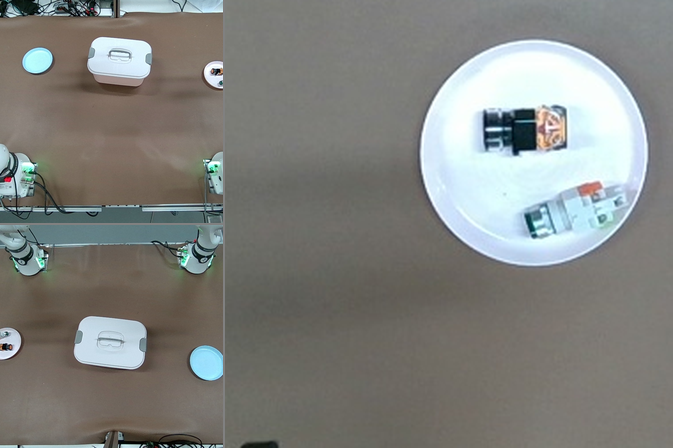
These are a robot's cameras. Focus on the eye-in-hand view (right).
Checking: how far is the white plate near (463, 191) from the orange switch near (525, 130)? Use millimetres.
Answer:
78
depth from camera for the white plate near (463, 191)
Use millimetres.
Answer:
576
From where this photo was taken, how far away is the spot at (424, 179)? Use millimetres.
Answer:
565
Can you tell if the orange switch near (525, 130) is more than 1200mm away from the camera? Answer yes or no.
Answer:
no
camera to the spot at (599, 243) distance pls
Use millimetres.
Answer:
561
